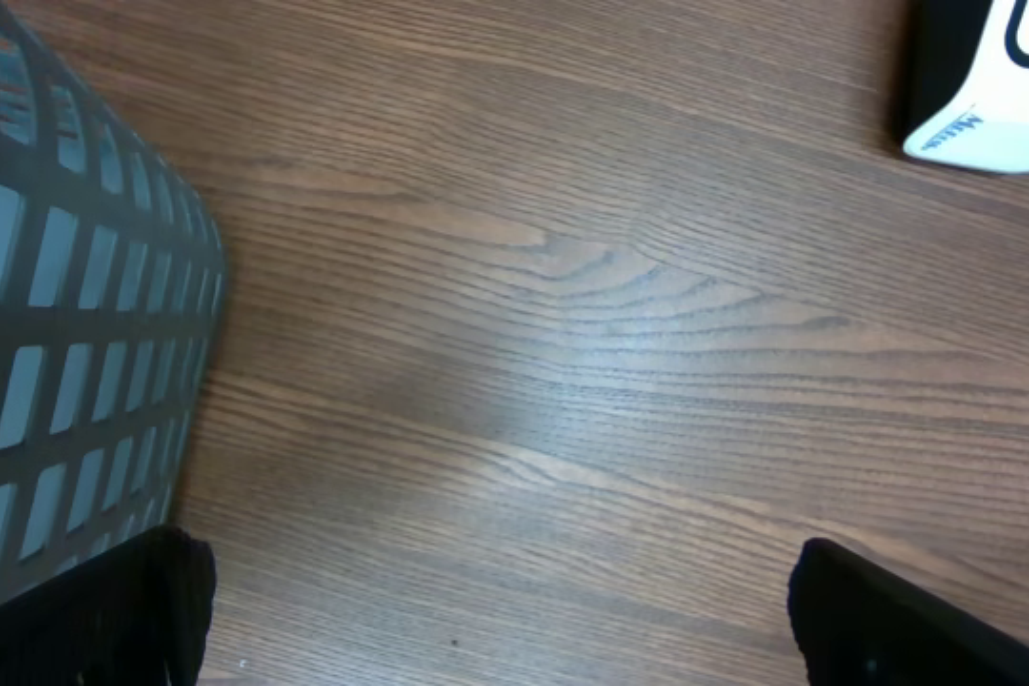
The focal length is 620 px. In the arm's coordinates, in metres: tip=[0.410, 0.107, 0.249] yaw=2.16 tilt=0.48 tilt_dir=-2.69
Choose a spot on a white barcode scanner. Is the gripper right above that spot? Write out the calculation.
White barcode scanner: pixel (1005, 113)
Spot straight below the gripper: (461, 413)
Offset right in the image ~ 0.271 m
Offset up in the image ~ 0.158 m
Image right, in the arm's axes = (cos(yaw), sin(yaw)) = (cos(2.16), sin(2.16)) = (-0.556, 0.831)
Image up, in the arm's axes = (-sin(yaw), cos(yaw)) = (-0.831, -0.556)
Move = offset right * image right + offset up * image up = 0.271 * (-0.556, 0.831) + 0.158 * (-0.831, -0.556) = (-0.282, 0.137) m
Target = tip + move = (0.410, 0.107) + (-0.282, 0.137) = (0.128, 0.244) m
Distance to move = sqrt((-0.282)**2 + 0.137**2) = 0.314 m
Lined up (within 0.02 m)? 0.314 >= 0.02, so no
